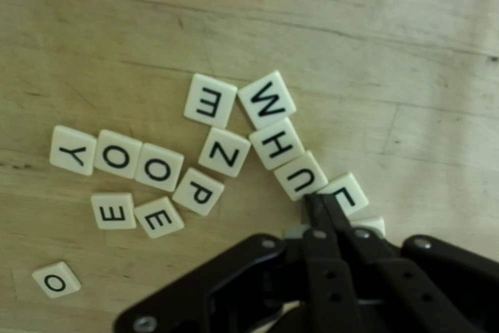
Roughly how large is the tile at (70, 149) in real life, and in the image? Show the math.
Physical size ≈ 1.9 cm
Opposite edges: (51, 143), (93, 156)
Size in pixels = √((93 - 51)² + (156 - 143)²) = 44 px
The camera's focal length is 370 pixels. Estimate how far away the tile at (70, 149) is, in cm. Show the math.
Distance from the camera = focal length · physical size / size in pixels = 370 · 1.9 / 44 = 16.0 cm
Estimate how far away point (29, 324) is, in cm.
21.4
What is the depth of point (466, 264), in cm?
10.9
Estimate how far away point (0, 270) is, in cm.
19.7
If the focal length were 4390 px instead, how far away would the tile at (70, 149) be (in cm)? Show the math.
Distance from the camera = focal length · physical size / size in pixels = 4390 · 1.9 / 44 = 189.6 cm
